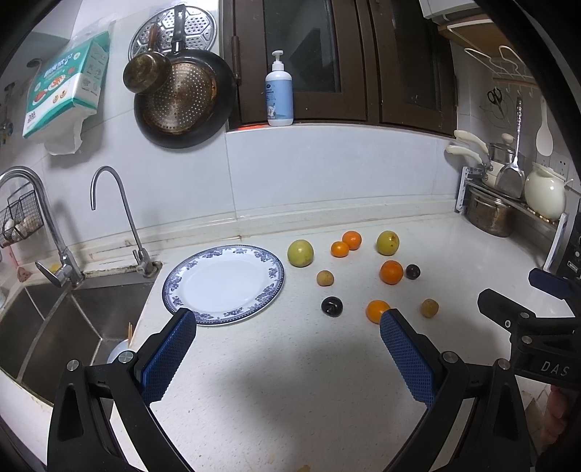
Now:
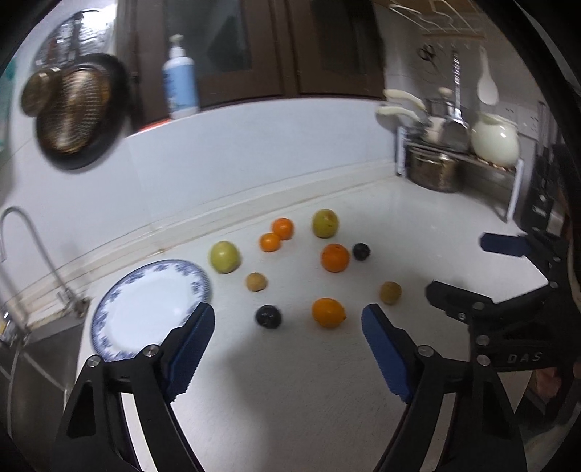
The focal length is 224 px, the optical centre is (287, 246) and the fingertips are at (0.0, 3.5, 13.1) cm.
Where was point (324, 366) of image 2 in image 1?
[368, 352]
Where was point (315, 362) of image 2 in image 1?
[361, 348]
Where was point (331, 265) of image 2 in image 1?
[387, 277]
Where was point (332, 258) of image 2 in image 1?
[389, 271]
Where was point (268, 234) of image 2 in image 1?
[339, 242]
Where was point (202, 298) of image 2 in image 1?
[277, 283]
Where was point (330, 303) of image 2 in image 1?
[383, 305]
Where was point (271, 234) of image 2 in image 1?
[342, 243]
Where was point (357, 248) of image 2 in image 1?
[410, 268]
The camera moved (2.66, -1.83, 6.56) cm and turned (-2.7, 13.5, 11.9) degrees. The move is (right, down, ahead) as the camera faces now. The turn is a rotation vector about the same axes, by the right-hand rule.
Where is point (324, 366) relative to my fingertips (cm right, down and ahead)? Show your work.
In image 1: (368, 352)
Lens distortion: significant, but it mostly cancels in the depth
Without the rotation = (368, 352) rotated by (2.7, -13.5, -11.9) degrees = (329, 321)
Disparity in y = 321 - 366 = -45 px
Pixels from centre = 321 - 246 = 75 px
Depth = (focal length × move down - pixels from centre × move ahead) / disparity = (224 × (-1.83) - 75 × 6.56) / (-45) = (-409.92 - 492) / (-45) = -901.92 / (-45) = 20.0 cm
Right of the camera ≈ 3.7 cm
Down from the camera ≈ 12.2 cm
From the fingertips = (right, down, depth) - fingertips = (3.7, 12.2, 20.0) - (0.0, 3.5, 13.1) = (3.7, 8.7, 6.9) cm
Between the fingers? no
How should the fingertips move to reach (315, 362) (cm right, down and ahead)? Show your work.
In image 1: (361, 348)
Lens distortion: significant, but it mostly cancels in the depth
Without the rotation = (361, 348) rotated by (2.7, -13.5, -11.9) degrees = (322, 319)
Disparity in y = 319 - 362 = -43 px
Pixels from centre = 319 - 246 = 73 px
Depth = (focal length × move down - pixels from centre × move ahead) / disparity = (224 × (-1.83) - 73 × 6.56) / (-43) = (-409.92 - 478.88) / (-43) = -888.8 / (-43) = 20.7 cm
Right of the camera ≈ 2.9 cm
Down from the camera ≈ 12.0 cm
From the fingertips = (right, down, depth) - fingertips = (2.9, 12.0, 20.7) - (0.0, 3.5, 13.1) = (2.9, 8.5, 7.6) cm
Between the fingers? no
